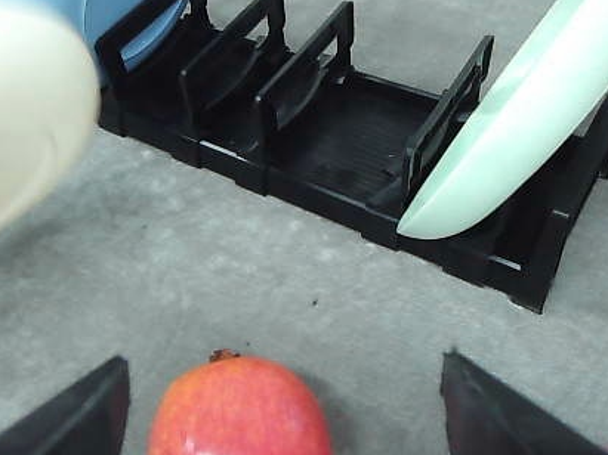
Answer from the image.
Query: Need depth of pixel (x=573, y=120) from the camera.
Result: 24.9 cm
Query: Need depth of pixel (x=499, y=46) from the camera.
Result: 49.1 cm
Query: Need depth of pixel (x=247, y=305) from the camera.
Result: 37.4 cm
Query: Need depth of pixel (x=111, y=0) from the camera.
Result: 39.9 cm
Query: Need depth of pixel (x=280, y=58) from the camera.
Result: 47.4 cm
